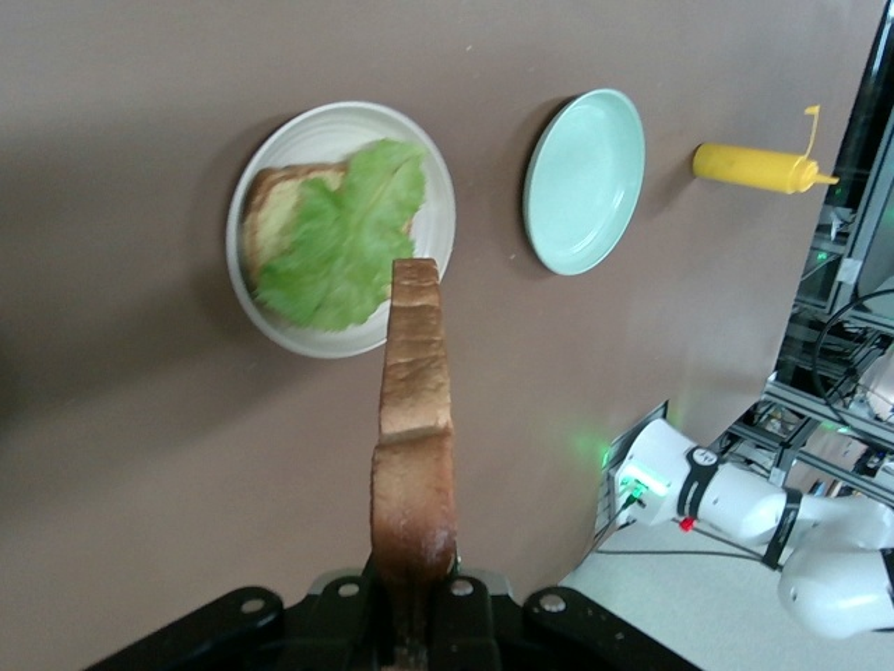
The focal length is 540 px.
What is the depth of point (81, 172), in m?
0.318
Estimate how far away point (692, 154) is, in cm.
77.9
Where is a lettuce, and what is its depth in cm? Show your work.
Pixel: (327, 283)
Edges: (307, 326), (393, 141)
Apparent size = sqrt((393 - 307)^2 + (326 - 141)^2) = 204 px
Actual size: about 16.3 cm
Depth = focal length * actual size / apparent size = 540 * 16.3 / 204 = 43.1 cm
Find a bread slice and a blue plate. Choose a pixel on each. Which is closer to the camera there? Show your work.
Bread slice: at (414, 509), depth: about 12.1 cm
Blue plate: at (588, 164), depth: about 61.7 cm
Comparison: 12.1 < 61.7
Closer: bread slice
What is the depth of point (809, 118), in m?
1.024
